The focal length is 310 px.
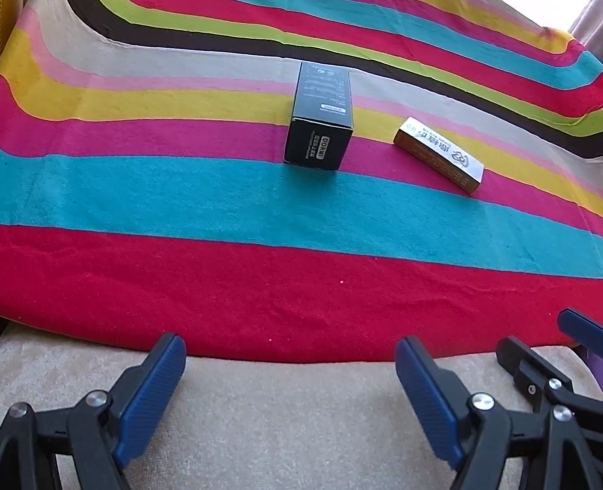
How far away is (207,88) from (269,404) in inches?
9.72

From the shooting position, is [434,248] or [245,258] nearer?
[245,258]

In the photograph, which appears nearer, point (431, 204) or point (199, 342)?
point (199, 342)

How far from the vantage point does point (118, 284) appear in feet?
0.46

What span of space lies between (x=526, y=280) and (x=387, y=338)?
0.14m

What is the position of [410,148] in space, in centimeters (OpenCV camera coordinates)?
(8.8, -7.8, 23.1)

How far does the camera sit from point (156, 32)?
266mm

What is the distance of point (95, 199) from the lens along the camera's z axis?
164 millimetres

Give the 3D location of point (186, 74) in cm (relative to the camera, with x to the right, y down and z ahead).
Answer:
(-10.7, -16.2, 24.5)

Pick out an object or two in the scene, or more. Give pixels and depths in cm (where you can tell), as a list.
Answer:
- black box [320,120]: 17.4 cm
- flatter white-and-orange box [440,153]: 21.9 cm
- striped cloth [236,220]: 17.4 cm
- beige cushion [266,481]

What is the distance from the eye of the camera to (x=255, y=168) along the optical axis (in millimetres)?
196

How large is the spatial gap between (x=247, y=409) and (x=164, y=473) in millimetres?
43

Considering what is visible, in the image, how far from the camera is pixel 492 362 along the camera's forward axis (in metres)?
0.15

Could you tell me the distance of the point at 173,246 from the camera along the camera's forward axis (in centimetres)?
15.9

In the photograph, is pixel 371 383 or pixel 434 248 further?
pixel 434 248

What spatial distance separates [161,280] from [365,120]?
0.671 feet

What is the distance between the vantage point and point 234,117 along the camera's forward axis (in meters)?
0.22

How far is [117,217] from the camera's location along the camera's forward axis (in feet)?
0.53
